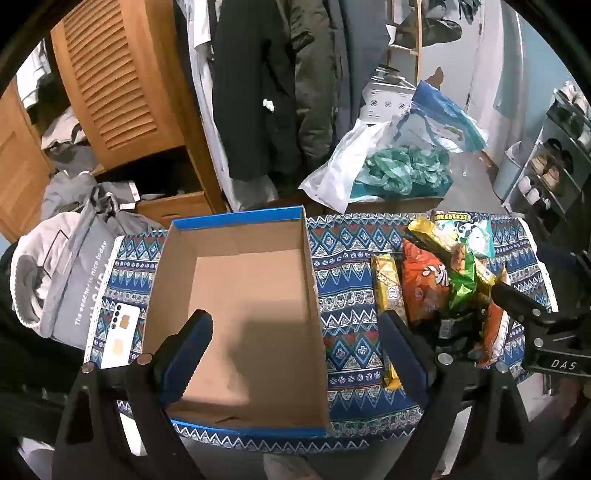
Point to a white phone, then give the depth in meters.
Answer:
(120, 339), 0.325 meters

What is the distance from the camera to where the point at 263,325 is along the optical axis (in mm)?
346

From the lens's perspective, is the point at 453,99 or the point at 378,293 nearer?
the point at 378,293

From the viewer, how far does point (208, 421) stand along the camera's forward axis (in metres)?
0.20

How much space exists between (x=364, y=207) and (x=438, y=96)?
13.85 inches

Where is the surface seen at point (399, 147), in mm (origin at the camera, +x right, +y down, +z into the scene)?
(310, -300, 571)

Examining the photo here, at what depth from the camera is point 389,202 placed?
0.56 meters

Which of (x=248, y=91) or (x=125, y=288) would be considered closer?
(x=125, y=288)

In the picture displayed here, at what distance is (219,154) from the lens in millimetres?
602

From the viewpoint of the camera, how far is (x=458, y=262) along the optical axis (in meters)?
0.30

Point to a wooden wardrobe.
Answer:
(121,81)

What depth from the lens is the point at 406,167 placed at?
491mm

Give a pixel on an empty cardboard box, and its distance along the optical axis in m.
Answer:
(243, 307), 0.366 m

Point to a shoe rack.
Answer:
(558, 155)

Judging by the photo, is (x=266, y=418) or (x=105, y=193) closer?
(x=266, y=418)

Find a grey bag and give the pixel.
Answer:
(69, 280)

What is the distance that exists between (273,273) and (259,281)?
0.097ft

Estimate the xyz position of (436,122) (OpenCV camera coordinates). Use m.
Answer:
(0.346, -0.310, 0.406)

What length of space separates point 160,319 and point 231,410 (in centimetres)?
17.2

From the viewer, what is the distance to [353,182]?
51.3 cm

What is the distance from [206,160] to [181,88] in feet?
0.94

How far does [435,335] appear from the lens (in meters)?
0.27
